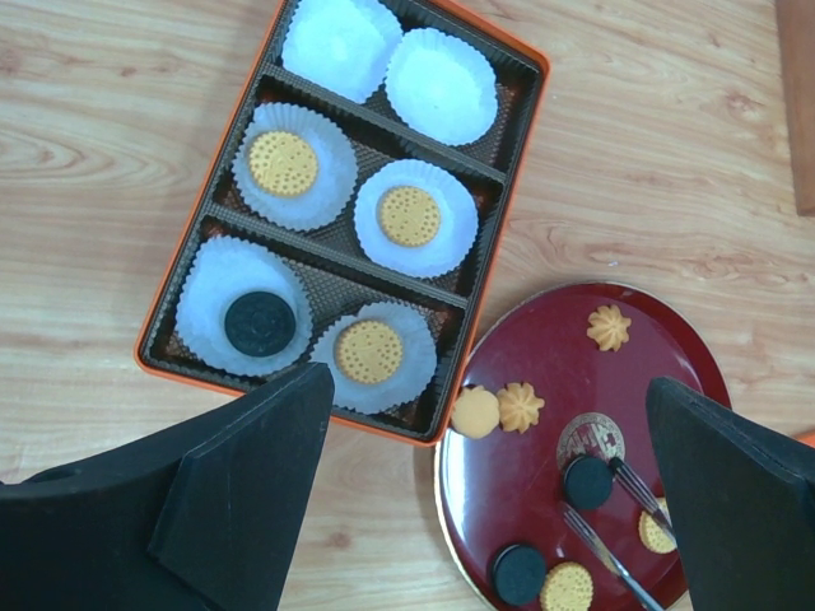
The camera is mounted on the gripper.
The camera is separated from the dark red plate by 0.447m.
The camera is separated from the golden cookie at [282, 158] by 0.392m.
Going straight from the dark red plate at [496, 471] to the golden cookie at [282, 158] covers 0.290m.
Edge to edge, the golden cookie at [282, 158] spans 0.047m.
